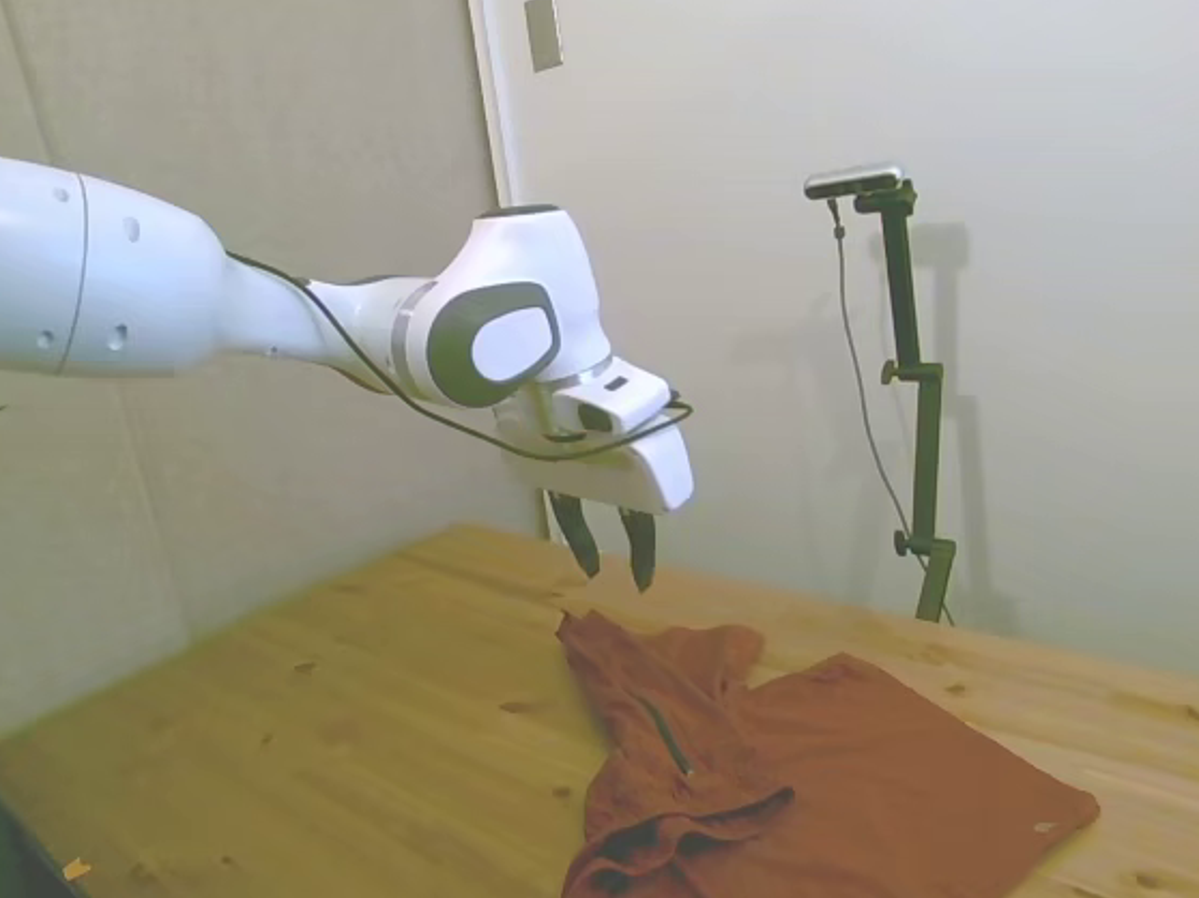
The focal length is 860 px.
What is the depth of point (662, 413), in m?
0.67
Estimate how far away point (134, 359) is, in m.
0.46
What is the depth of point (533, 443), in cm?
75.1
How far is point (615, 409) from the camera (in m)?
0.64
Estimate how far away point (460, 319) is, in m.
0.57
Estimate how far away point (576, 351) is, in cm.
65.8
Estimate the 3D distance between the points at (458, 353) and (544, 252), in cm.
10.6
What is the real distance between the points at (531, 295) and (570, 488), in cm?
20.1
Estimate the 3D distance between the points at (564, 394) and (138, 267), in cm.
31.3
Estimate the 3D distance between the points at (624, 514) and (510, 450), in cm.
12.5
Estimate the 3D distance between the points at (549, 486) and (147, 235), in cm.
40.2
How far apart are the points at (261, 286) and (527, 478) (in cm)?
28.7
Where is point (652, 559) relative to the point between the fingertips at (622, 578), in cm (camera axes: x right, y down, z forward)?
2.5, -2.3, -3.6
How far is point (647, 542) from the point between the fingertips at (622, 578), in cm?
6.7
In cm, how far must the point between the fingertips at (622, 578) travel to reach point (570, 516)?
7.5
